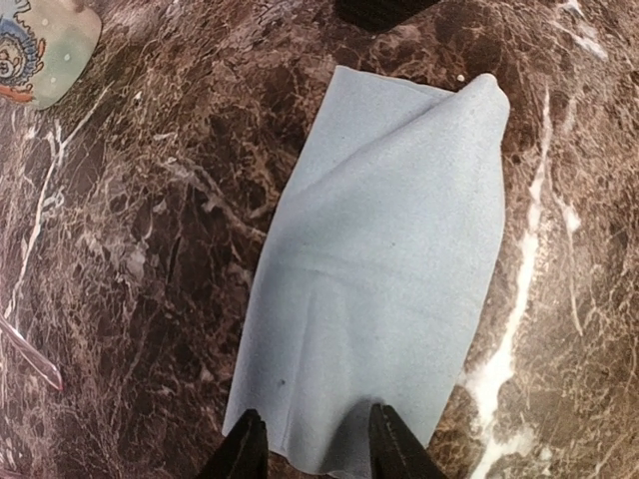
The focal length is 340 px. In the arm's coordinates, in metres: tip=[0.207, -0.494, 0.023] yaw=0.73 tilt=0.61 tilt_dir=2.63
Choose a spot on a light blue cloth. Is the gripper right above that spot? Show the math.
Light blue cloth: pixel (373, 274)
Going straight down, the gripper lands at: (322, 417)
Error right in the image ≈ 0.016 m
Error up in the image ≈ 0.045 m
Image right, in the arm's axes = (cos(yaw), sin(yaw)) = (cos(0.73), sin(0.73)) = (0.745, 0.667)
Image up, in the arm's axes = (-sin(yaw), cos(yaw)) = (-0.667, 0.745)
Move = error right · image right + error up · image up = 0.016 · (0.745, 0.667) + 0.045 · (-0.667, 0.745) = (-0.018, 0.044) m
New position = tip + move = (0.207, -0.494) + (-0.018, 0.044) = (0.189, -0.450) m
Distance to move = √((-0.018)² + 0.044²) = 0.048 m
Lined up (within 0.02 m)? 0.048 ≥ 0.02, so no
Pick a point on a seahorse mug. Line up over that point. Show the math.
Seahorse mug: pixel (50, 37)
Going straight down, the gripper lands at: (322, 417)
Error right in the image ≈ -0.133 m
Error up in the image ≈ 0.165 m
Image right, in the arm's axes = (cos(yaw), sin(yaw)) = (cos(0.73), sin(0.73)) = (0.745, 0.667)
Image up, in the arm's axes = (-sin(yaw), cos(yaw)) = (-0.667, 0.745)
Move = error right · image right + error up · image up = -0.133 · (0.745, 0.667) + 0.165 · (-0.667, 0.745) = (-0.209, 0.034) m
New position = tip + move = (0.207, -0.494) + (-0.209, 0.034) = (-0.002, -0.460) m
Distance to move = √((-0.209)² + 0.034²) = 0.212 m
Already lined up (within 0.02 m)? 0.212 ≥ 0.02, so no
